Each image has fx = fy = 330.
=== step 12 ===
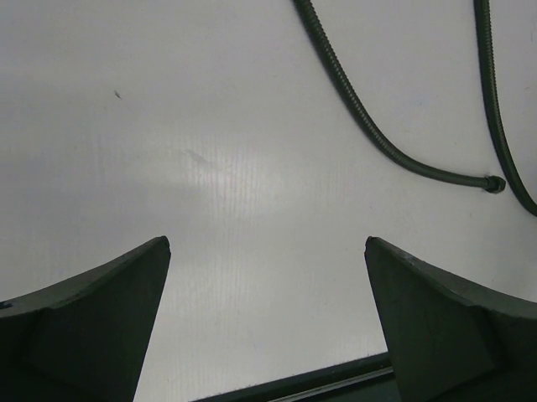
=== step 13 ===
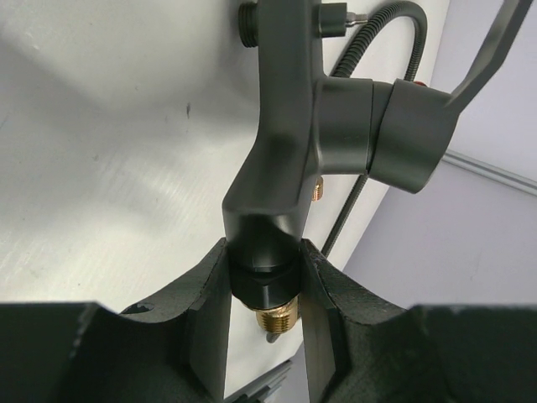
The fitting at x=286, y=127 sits 0.135 metres from the camera.
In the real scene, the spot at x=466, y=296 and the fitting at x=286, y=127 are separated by 0.903 metres, point to point.
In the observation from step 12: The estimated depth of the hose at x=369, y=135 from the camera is 0.345 metres.
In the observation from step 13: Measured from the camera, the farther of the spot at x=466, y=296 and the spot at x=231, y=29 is the spot at x=466, y=296.
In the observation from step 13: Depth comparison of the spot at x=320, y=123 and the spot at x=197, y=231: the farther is the spot at x=197, y=231.
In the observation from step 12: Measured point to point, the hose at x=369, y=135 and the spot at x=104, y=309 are 0.312 metres apart.
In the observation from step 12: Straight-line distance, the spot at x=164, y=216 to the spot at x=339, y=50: 0.232 metres.
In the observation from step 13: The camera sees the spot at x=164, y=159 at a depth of 0.169 metres.
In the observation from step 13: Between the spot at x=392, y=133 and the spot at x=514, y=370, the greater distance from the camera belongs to the spot at x=392, y=133.
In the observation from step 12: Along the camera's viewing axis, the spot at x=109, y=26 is 0.242 metres out.
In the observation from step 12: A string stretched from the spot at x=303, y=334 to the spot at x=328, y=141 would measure 0.204 metres.
